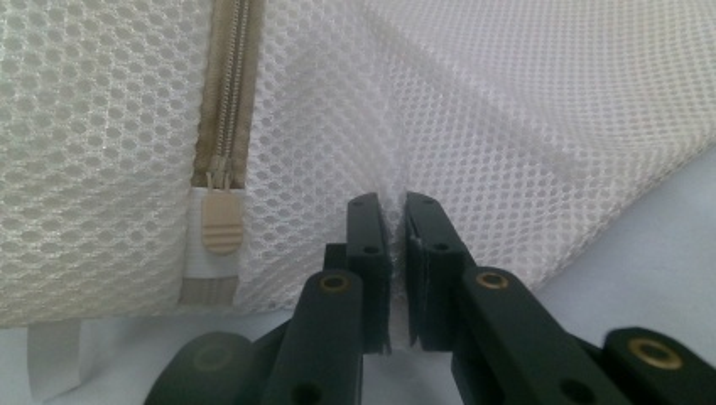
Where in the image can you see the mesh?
(524, 127)

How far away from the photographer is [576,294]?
0.404 ft

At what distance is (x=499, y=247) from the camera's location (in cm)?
13.2

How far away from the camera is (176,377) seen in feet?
0.172

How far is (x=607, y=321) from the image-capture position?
0.419ft

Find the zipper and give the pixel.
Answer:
(227, 108)

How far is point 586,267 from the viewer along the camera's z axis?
13.1 cm
